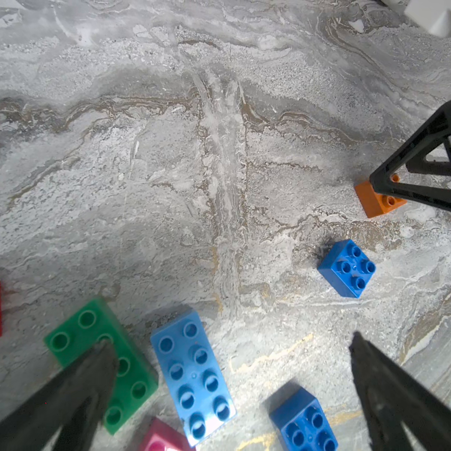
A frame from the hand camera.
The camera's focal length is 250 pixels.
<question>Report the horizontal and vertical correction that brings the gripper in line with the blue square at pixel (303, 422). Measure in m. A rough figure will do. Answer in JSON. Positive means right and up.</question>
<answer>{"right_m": 0.05, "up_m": -0.10}</answer>
